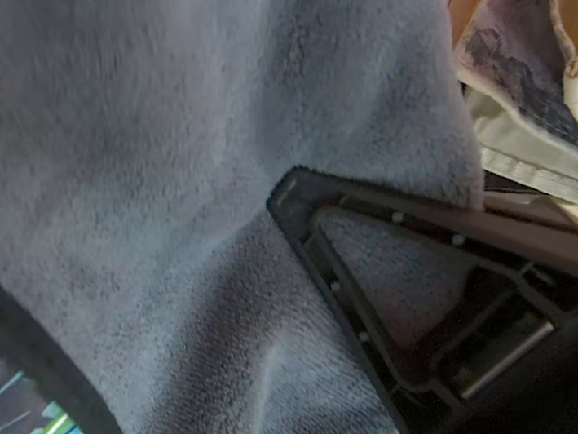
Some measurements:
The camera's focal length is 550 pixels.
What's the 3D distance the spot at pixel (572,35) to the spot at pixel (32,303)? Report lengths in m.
Approximately 0.298m.
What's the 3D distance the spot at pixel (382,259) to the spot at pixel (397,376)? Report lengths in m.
Approximately 0.029m.
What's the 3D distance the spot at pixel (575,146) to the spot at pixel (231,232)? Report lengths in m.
Approximately 0.294m.
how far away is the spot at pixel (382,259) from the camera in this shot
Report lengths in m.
About 0.163m from the camera.
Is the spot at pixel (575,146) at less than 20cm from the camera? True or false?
false
